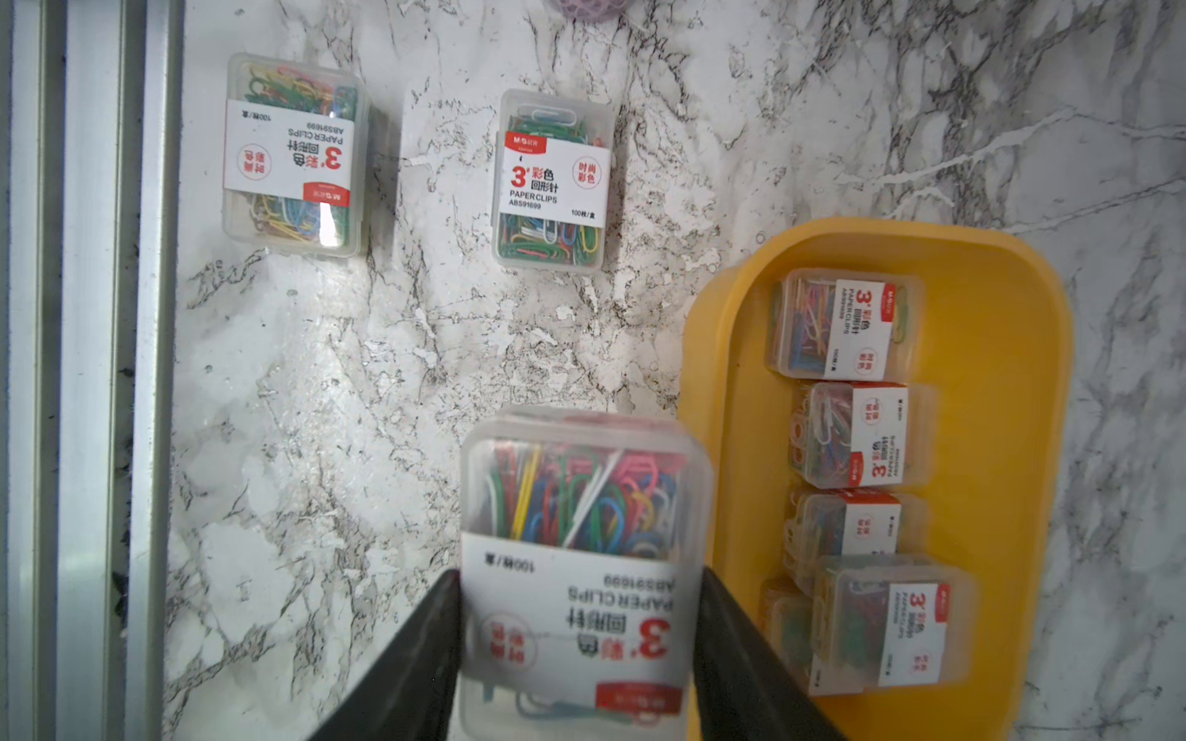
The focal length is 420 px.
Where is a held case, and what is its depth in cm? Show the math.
Location: (577, 502)
Opposite edges: (462, 572), (700, 574)
Apparent size = sqrt((700 - 462)^2 + (574 - 572)^2) = 238 px
Physical size: about 4.8 cm
Depth = focal length * physical size / apparent size = 420 * 4.8 / 238 = 8.5 cm
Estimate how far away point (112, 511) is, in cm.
19.4
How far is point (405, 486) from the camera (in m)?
0.21
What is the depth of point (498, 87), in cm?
20.2
